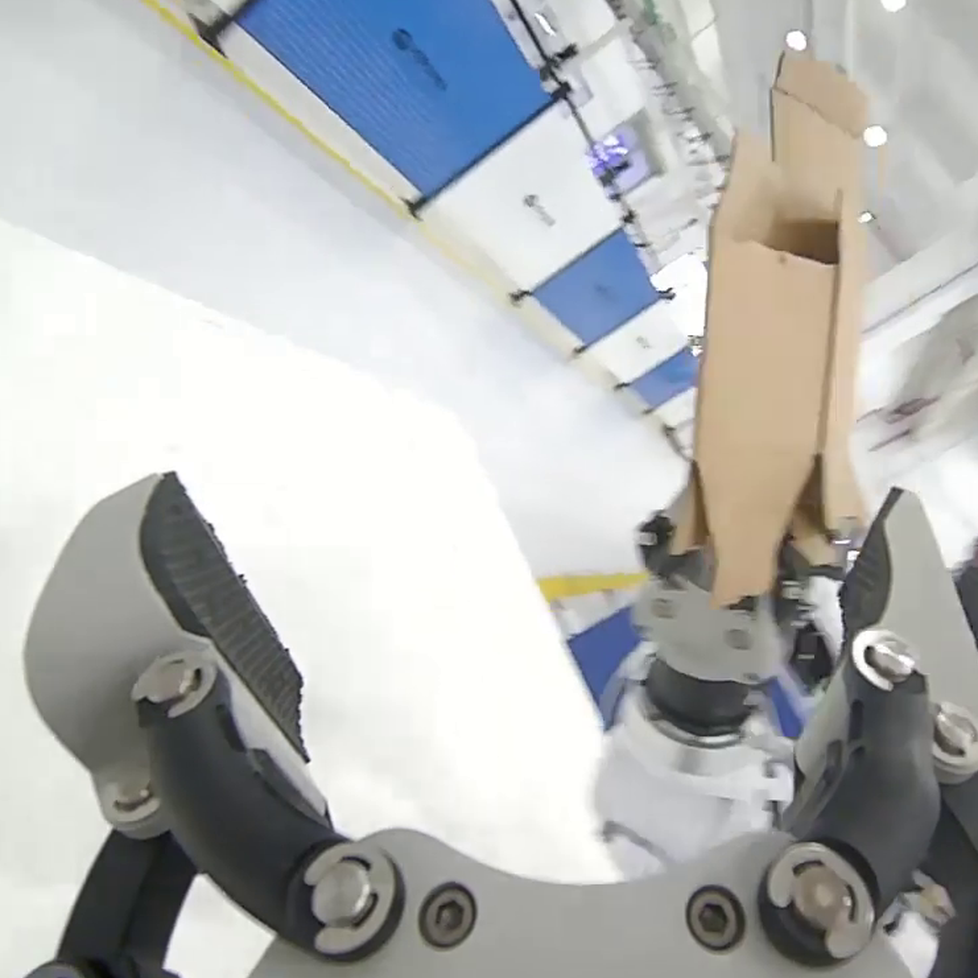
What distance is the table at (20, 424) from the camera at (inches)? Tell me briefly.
In camera coordinates, the table at (20, 424) has a depth of 11.8 inches.
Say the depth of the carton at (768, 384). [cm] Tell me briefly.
The distance between the lens and the carton at (768, 384) is 23.9 centimetres.
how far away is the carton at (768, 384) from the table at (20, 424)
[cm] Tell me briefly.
Between the table at (20, 424) and the carton at (768, 384), the distance is 35.6 centimetres.
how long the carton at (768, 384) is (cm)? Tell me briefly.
The physical length of the carton at (768, 384) comes to roughly 22.8 centimetres.
